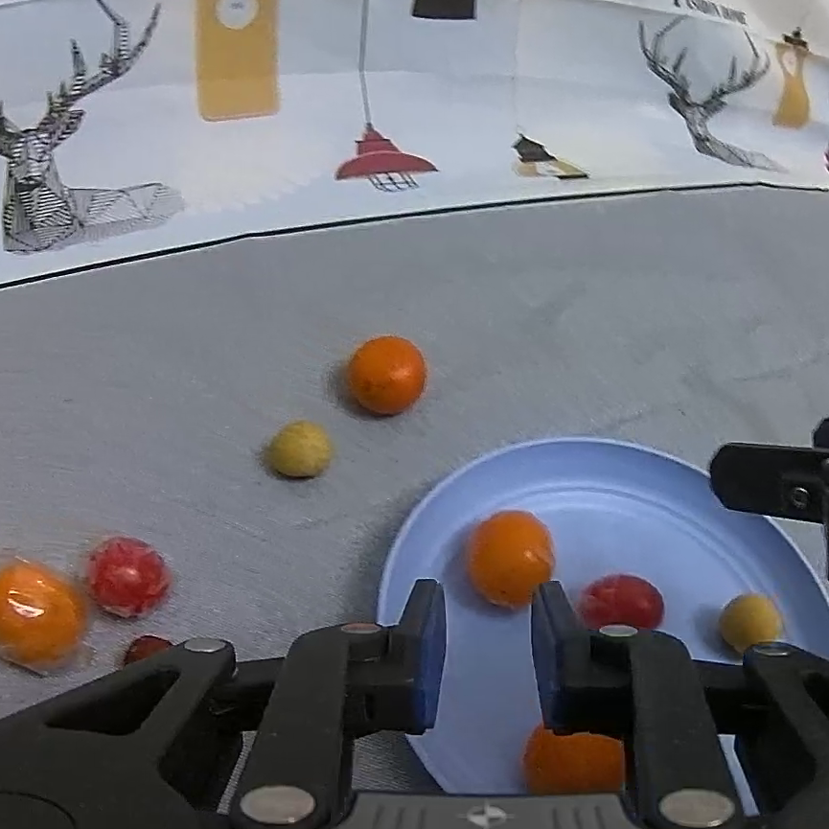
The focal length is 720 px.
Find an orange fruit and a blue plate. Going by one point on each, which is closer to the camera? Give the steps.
Orange fruit: pixel (510, 553), depth ≈ 27.5 cm
Blue plate: pixel (616, 505), depth ≈ 33.3 cm
Comparison: 27.5 < 33.3
Closer to the camera: orange fruit
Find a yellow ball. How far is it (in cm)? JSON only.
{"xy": [749, 622], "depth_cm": 28.6}
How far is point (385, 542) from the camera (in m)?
0.30
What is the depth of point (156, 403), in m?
0.32
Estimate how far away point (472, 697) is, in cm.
25.7
